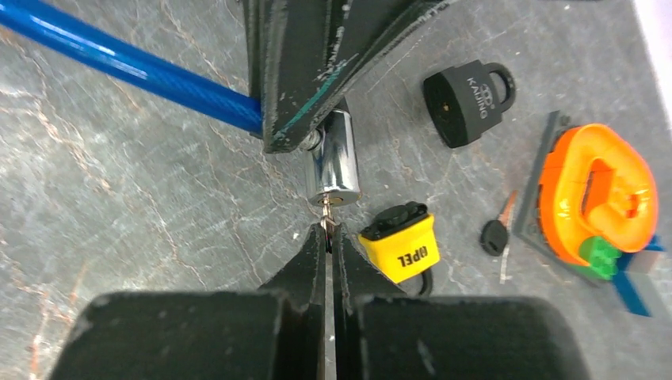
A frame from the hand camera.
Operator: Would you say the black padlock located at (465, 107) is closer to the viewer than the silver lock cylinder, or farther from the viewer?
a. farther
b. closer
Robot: a.
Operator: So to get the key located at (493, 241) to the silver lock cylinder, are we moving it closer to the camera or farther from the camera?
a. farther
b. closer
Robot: b.
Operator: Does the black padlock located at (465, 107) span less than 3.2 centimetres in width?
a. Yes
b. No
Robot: b.
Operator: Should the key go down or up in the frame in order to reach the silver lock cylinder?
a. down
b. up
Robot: b.
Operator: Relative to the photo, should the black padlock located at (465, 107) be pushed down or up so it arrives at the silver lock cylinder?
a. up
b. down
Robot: b.
